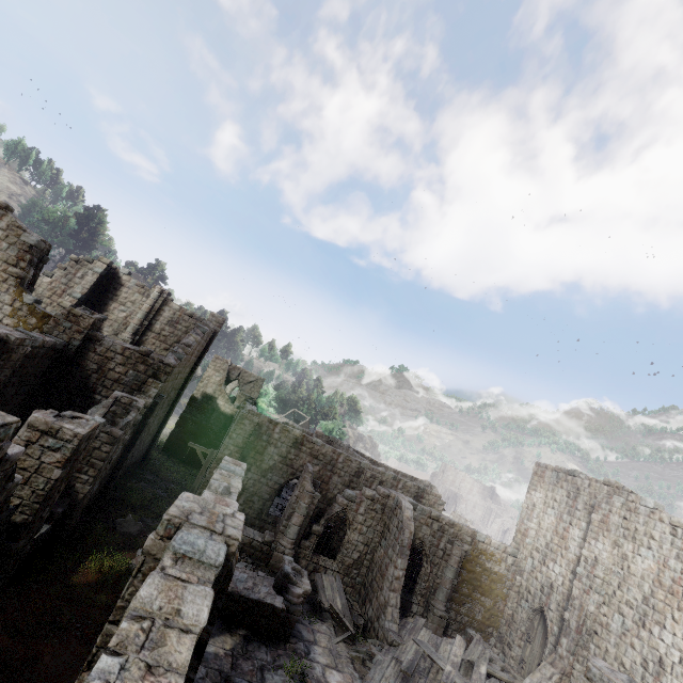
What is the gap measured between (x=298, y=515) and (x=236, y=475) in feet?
36.7

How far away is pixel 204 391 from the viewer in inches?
1393

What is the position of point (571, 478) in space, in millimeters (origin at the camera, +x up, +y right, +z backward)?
(-8747, 14668, -21781)

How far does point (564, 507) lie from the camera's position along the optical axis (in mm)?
21344

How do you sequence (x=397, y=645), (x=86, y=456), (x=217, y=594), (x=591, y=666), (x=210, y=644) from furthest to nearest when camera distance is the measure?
(x=397, y=645) > (x=86, y=456) > (x=210, y=644) > (x=591, y=666) > (x=217, y=594)

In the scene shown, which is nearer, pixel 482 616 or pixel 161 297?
pixel 482 616

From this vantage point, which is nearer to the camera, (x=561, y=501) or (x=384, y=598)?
(x=384, y=598)

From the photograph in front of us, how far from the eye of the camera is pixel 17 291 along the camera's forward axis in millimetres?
17812

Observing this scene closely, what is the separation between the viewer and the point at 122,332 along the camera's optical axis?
27.1 meters

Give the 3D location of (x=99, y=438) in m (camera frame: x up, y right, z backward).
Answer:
(-3.84, -9.62, -13.59)

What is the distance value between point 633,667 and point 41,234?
7275 centimetres

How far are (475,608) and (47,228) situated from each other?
67.4 metres

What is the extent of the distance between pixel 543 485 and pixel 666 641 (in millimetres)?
9075

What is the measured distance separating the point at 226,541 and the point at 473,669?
1554 centimetres

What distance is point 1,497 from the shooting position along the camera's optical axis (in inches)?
293

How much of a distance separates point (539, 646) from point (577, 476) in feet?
31.8

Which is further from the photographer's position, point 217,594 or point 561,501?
point 561,501

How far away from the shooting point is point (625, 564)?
56.0 ft

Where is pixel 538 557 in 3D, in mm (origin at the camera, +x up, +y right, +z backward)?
(-13566, 12360, -21438)

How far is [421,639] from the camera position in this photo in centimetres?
1558

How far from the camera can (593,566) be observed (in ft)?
58.9

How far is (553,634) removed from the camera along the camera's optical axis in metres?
18.6

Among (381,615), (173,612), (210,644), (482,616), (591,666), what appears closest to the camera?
(173,612)
